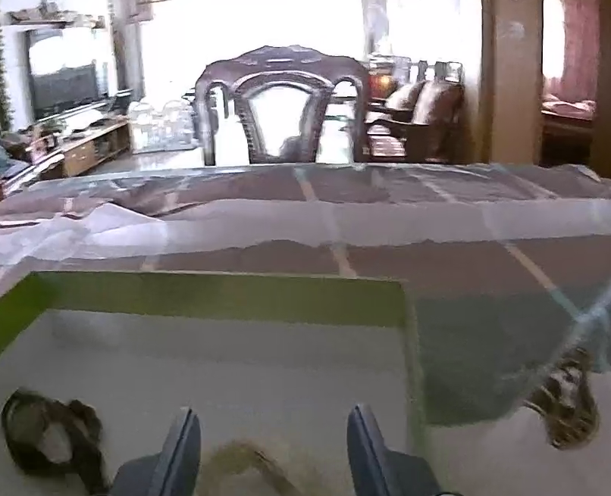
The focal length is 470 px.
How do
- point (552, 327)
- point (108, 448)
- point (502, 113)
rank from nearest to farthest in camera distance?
point (108, 448) < point (552, 327) < point (502, 113)

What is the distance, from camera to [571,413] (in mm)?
256

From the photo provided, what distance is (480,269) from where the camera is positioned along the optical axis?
46.1 centimetres

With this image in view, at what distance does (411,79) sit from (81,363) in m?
3.969

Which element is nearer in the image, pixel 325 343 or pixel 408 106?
pixel 325 343

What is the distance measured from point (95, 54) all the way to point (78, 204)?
16.473ft

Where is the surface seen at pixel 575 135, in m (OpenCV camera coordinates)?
(2.415, -1.069, 3.605)

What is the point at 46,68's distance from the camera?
3833 millimetres

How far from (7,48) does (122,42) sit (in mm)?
2183

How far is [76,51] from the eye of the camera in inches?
170.51

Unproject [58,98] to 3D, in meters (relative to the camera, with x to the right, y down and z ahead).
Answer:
(-2.453, -1.593, 4.101)

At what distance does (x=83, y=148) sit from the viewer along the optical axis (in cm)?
385.8

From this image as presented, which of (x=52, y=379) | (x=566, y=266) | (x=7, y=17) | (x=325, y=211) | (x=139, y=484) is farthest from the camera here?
(x=7, y=17)

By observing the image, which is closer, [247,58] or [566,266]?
[566,266]

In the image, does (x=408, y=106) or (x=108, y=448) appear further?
(x=408, y=106)

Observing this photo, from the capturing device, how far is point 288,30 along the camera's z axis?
535.2 cm

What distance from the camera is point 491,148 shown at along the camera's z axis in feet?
7.280

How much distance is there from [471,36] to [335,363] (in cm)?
239.6

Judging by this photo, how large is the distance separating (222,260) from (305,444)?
273 millimetres

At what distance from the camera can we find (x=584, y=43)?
14.774 feet

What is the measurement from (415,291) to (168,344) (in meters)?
0.225

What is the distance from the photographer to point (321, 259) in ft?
1.589

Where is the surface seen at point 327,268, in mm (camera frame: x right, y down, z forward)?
(21, 20, 464)
